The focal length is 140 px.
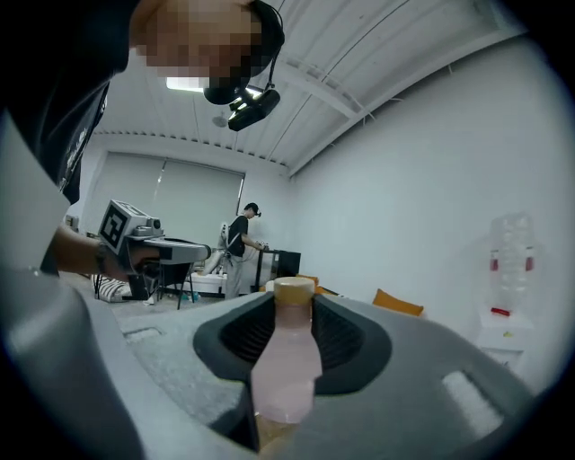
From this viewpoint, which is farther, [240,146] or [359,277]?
[240,146]

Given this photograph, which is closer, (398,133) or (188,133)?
(398,133)

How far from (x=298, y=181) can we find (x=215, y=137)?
6.518 feet

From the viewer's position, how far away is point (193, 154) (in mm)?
2292

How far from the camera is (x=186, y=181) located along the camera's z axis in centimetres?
242.1

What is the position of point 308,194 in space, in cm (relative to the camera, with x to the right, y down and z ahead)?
(34.8, -58.0, 252.4)

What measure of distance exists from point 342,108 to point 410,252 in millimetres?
1727

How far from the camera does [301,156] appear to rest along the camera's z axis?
269.7 cm

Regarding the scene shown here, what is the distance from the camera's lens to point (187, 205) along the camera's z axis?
2441 millimetres

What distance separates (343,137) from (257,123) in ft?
4.625

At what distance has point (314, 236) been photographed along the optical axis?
2169 mm

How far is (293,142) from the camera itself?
230.3cm

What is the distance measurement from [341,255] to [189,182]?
10.529ft

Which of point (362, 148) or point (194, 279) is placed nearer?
point (362, 148)

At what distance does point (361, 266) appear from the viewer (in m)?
1.311

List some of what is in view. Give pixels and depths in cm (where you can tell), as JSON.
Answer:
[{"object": "container", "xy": [286, 360]}, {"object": "tan cap", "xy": [292, 290], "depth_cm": 10.0}]

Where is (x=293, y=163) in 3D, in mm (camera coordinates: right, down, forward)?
(71, -1443, 2990)

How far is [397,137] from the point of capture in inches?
41.57
